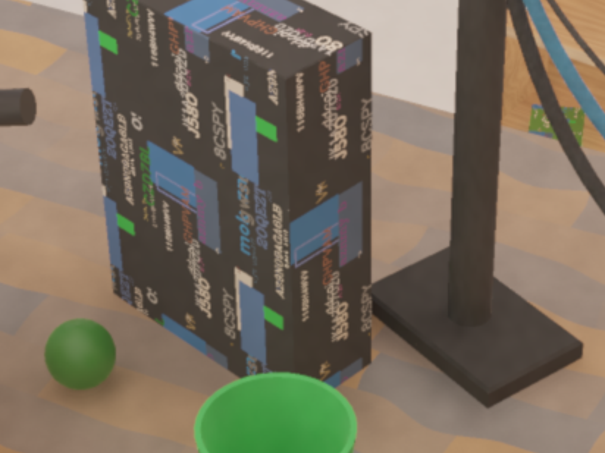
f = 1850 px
Euclidean distance the ball seen at column 80, row 354 to pixel column 200, row 112: 16cm.
pixel column 479, row 305 → the box seen at column 234, row 160 length: 18cm.
camera-to-ball seen at column 80, row 354 distance: 101cm.
